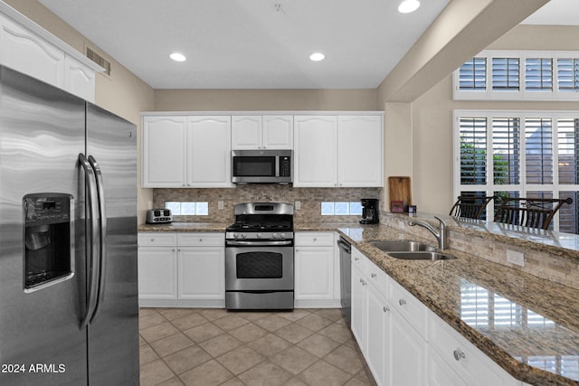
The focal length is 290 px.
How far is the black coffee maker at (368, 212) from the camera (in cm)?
360.7
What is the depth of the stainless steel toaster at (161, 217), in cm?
361.9
